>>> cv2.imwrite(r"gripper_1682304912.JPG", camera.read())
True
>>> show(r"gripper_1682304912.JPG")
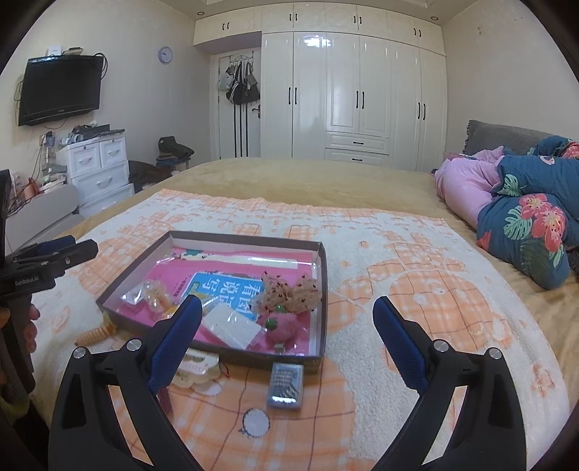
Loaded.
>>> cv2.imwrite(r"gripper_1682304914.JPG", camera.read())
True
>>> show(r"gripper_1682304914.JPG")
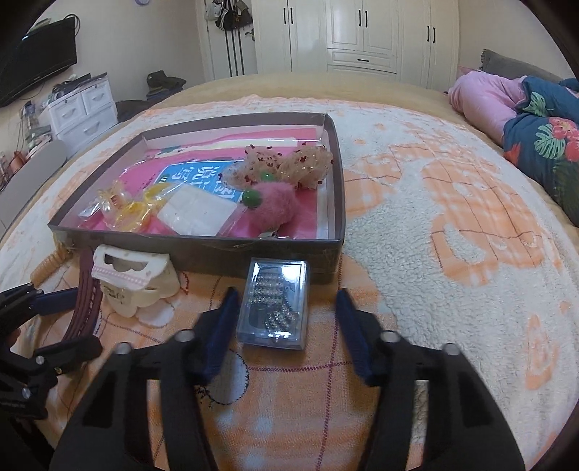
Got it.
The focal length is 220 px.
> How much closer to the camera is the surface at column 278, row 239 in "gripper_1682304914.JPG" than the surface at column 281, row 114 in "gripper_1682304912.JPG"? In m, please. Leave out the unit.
2.28
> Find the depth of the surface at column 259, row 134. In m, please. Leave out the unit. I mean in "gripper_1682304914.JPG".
0.28
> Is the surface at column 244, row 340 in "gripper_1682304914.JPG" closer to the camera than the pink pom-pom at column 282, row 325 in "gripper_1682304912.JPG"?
Yes
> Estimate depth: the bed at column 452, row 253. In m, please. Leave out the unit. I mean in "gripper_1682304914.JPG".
0.13
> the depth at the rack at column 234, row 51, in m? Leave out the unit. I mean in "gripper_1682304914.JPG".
2.19
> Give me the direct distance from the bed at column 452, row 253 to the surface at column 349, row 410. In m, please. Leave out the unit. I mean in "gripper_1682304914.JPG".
0.13
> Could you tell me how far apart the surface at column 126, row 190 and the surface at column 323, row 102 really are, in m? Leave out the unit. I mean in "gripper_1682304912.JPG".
2.25
